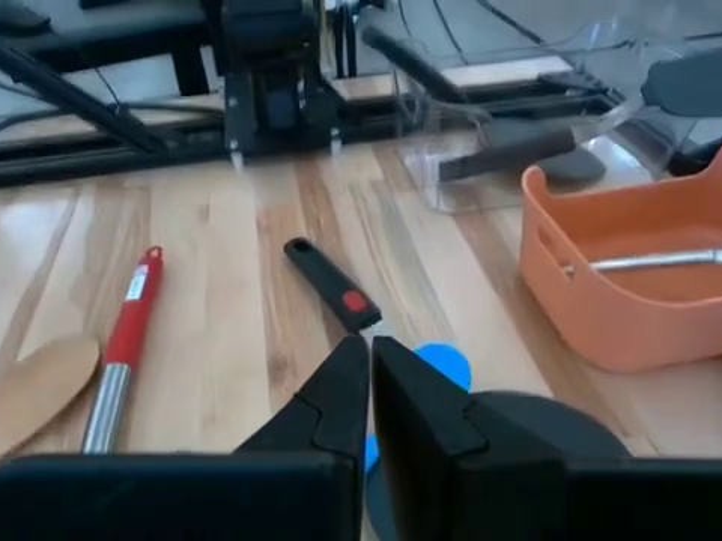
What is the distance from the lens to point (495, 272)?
39.3cm

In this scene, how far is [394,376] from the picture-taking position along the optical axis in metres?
0.082

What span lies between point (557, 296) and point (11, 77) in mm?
503

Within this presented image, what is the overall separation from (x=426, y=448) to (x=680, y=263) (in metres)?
0.349

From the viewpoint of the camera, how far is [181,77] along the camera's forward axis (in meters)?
0.768

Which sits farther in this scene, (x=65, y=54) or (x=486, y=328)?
(x=65, y=54)

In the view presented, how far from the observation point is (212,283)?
38.4 cm

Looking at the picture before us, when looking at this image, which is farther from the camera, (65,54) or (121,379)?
(65,54)

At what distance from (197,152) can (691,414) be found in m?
0.476

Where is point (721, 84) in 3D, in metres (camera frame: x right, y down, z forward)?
(0.265, -0.137, 0.382)

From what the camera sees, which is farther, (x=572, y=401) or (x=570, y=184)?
(x=570, y=184)

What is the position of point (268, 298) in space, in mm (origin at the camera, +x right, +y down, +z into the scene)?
(-72, 21, 373)

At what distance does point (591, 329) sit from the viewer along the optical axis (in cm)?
30.6

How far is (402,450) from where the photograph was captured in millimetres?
75

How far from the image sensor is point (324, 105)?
1.746 ft

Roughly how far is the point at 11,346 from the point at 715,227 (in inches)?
21.43

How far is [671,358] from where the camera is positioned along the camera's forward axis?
310 mm
